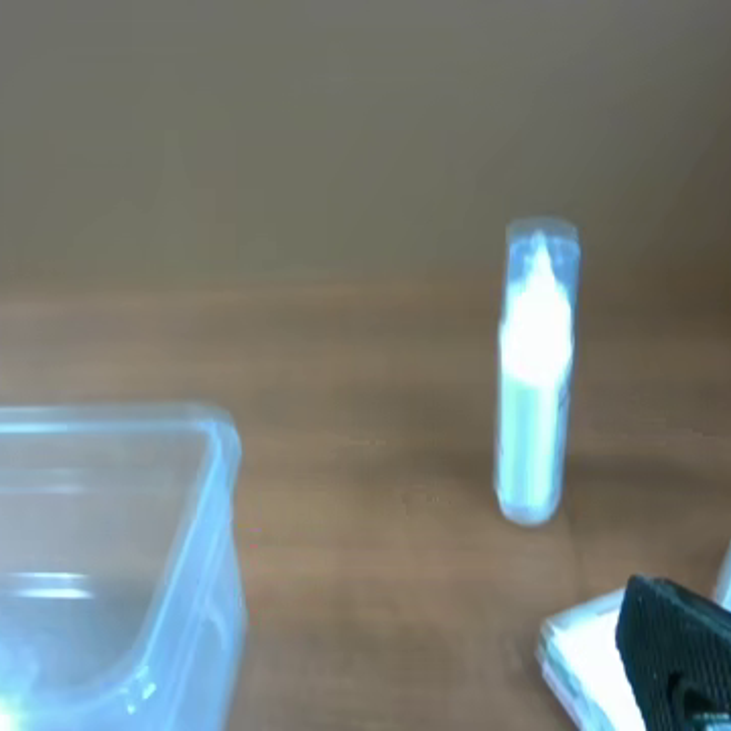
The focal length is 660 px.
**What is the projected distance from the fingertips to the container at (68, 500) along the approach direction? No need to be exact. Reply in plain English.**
Counting only the direction the gripper points, the container at (68, 500) is ahead of the jaw tips by 17 centimetres.

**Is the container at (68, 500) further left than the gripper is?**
Yes.

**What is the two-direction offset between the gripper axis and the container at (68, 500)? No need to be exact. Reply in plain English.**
The sideways and vertical offset from the gripper's axis to the container at (68, 500) is 12 centimetres to the left and 11 centimetres down.

